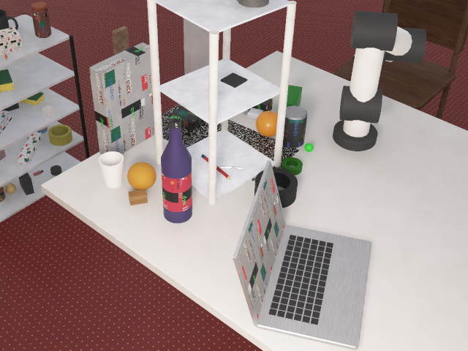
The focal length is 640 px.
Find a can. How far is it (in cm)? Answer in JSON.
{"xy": [295, 126], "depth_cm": 189.5}
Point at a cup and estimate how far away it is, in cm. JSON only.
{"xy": [112, 168], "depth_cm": 172.5}
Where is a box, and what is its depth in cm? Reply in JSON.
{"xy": [123, 99], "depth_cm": 180.4}
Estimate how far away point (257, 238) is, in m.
1.44
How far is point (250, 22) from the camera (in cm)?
434.8
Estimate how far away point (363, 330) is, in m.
1.43
